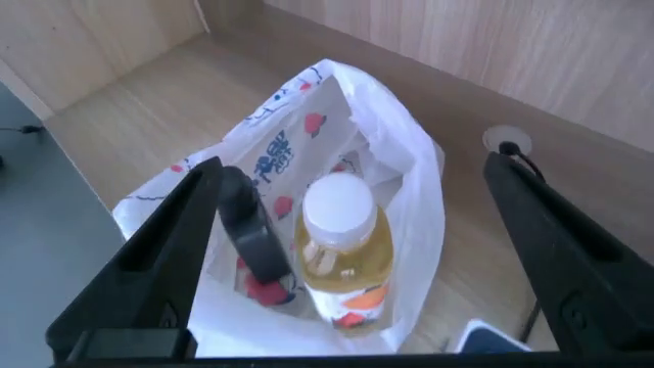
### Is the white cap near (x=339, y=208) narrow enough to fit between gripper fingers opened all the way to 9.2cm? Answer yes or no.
Yes.

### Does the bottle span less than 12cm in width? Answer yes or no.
Yes.

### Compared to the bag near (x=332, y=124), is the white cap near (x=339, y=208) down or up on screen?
Down.

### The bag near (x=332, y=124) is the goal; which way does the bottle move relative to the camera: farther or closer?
Farther.

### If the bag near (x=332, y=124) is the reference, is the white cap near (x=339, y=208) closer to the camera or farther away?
Closer.

